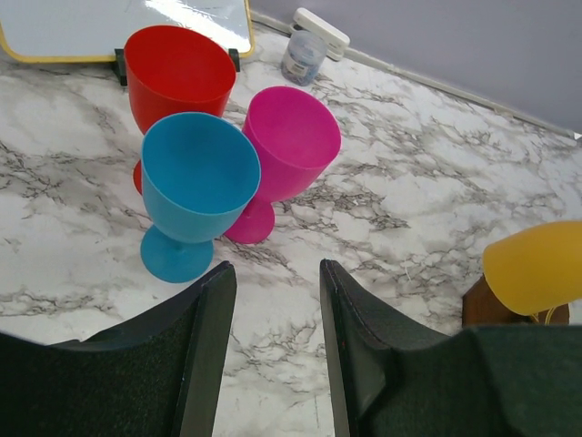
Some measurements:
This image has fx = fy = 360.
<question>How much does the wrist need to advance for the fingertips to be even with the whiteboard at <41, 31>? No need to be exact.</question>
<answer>The whiteboard at <41, 31>: 32 centimetres.</answer>
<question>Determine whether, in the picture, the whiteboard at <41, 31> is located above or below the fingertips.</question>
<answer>In the picture, the whiteboard at <41, 31> is above the fingertips.</answer>
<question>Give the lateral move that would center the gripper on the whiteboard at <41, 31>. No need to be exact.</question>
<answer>Roughly 26 centimetres to the left.</answer>
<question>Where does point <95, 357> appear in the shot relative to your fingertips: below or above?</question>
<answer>In the shot, point <95, 357> is below the fingertips.</answer>
